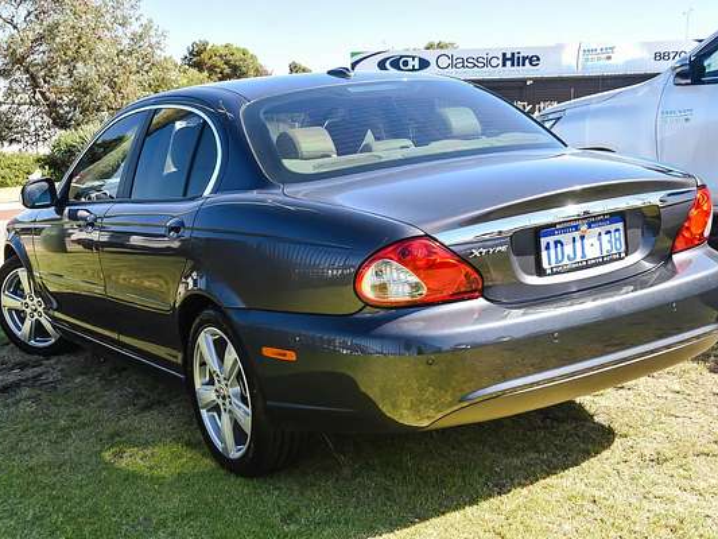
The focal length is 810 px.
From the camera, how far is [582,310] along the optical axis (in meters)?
2.67

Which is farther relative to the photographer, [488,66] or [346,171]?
[488,66]

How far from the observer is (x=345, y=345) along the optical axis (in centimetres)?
257

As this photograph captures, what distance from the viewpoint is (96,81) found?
102 ft

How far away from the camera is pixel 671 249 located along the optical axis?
3.03m

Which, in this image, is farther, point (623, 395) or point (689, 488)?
point (623, 395)

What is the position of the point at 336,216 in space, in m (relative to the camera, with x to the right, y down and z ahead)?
(-0.08, -0.18, 2.68)

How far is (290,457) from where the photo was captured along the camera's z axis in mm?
3160

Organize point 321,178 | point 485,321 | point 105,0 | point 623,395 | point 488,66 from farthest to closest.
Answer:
point 488,66 > point 105,0 > point 623,395 > point 321,178 > point 485,321

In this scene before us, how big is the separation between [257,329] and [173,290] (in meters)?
0.71

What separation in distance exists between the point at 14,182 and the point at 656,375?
29.1m

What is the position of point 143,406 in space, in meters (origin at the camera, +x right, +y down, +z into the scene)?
(-1.13, 0.72, 4.26)

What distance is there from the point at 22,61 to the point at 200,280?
3118cm

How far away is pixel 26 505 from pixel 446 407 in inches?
69.6

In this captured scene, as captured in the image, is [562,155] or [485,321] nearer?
[485,321]

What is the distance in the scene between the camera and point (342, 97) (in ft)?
11.9

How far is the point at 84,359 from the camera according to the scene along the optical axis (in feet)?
17.5

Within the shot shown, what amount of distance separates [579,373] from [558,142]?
1342 millimetres

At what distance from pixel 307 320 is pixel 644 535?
4.19 feet

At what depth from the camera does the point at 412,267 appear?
8.25ft

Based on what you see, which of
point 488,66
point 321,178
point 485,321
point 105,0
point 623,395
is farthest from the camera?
point 488,66

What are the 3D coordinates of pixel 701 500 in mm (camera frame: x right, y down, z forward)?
(1161, 784, 2726)

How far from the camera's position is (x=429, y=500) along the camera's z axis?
290cm
